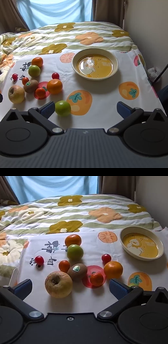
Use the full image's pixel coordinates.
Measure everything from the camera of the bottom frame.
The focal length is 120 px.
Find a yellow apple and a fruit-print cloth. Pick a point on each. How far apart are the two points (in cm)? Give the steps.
Yellow apple: at (58, 284), depth ≈ 29.1 cm
Fruit-print cloth: at (88, 298), depth ≈ 31.4 cm
Offset across the image ≈ 9.4 cm
Depth offset = 31.4 - 29.1 = 2.3 cm
Total distance = sqrt(offset across the image^2 + depth offset^2) = sqrt(9.4^2 + 2.3^2) = 9.7 cm
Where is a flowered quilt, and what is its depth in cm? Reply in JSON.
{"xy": [56, 214], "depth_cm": 109.7}
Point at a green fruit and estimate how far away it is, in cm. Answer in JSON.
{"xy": [75, 252], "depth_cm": 39.1}
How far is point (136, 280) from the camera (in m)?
0.334
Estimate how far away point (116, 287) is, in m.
0.123
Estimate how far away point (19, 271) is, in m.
0.394
